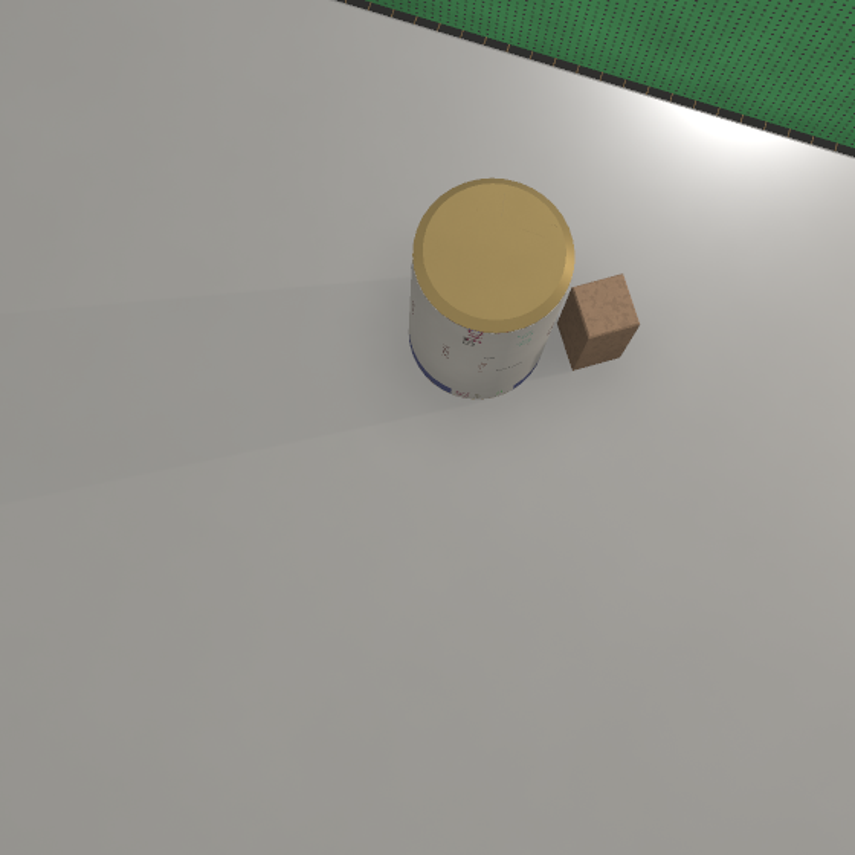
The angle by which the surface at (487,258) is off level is 0°.
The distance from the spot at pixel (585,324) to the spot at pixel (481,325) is 8.3 cm.
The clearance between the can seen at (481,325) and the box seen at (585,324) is 0.7 cm.
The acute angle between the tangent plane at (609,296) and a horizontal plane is 0°.
